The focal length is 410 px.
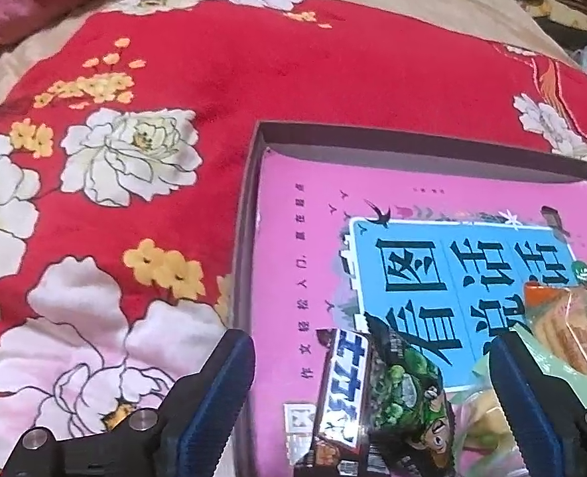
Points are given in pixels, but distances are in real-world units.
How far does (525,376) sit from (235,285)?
13.3 centimetres

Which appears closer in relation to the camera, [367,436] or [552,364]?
[367,436]

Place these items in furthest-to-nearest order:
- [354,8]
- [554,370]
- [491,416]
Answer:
[354,8] → [554,370] → [491,416]

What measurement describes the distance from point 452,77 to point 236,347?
41.3cm

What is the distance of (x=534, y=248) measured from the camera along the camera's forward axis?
0.826 ft

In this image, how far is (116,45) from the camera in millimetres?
369

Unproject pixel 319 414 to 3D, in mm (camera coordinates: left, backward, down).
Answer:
(-9, -162, 75)

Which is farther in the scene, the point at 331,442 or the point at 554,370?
the point at 554,370

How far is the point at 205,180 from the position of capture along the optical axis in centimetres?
26.0

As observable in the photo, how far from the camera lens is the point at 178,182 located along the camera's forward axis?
24.7 cm

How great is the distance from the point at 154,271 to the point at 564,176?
0.323 meters

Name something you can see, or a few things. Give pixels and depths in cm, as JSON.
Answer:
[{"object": "dark chocolate bar", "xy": [343, 409], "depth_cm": 16.2}, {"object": "red floral blanket", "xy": [318, 68], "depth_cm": 38.2}, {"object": "green pea packet", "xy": [409, 403], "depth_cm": 13.1}]

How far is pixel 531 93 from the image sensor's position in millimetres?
429

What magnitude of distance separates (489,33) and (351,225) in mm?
579

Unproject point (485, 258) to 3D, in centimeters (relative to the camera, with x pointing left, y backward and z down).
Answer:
(-12.3, -24.3, 1.3)

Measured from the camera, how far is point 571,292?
19.4cm

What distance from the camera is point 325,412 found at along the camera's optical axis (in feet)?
0.533

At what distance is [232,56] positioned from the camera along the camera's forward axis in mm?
374
